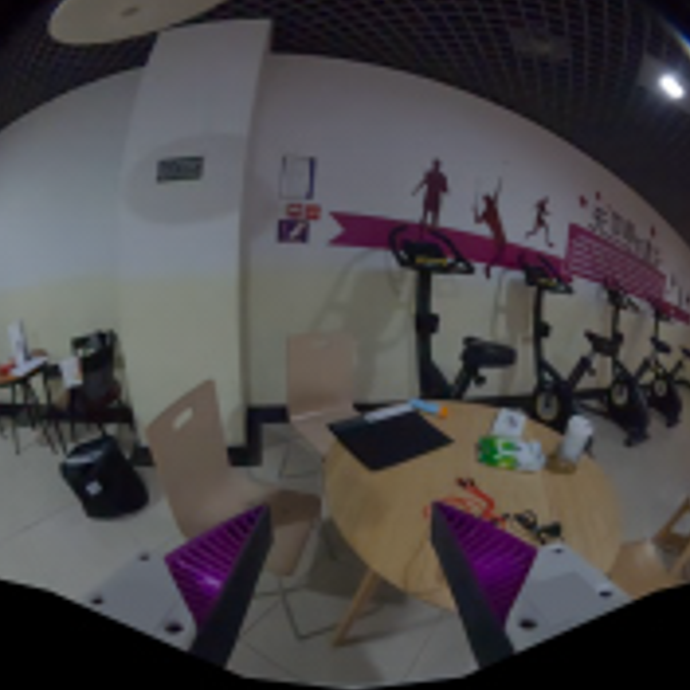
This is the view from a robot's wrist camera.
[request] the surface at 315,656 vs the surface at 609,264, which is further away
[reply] surface at 609,264
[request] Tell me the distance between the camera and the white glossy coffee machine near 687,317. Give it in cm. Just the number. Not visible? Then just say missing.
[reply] missing
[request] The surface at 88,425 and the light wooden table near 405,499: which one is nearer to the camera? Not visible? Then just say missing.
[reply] light wooden table near 405,499
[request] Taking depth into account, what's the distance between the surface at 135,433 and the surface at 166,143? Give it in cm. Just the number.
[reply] 192
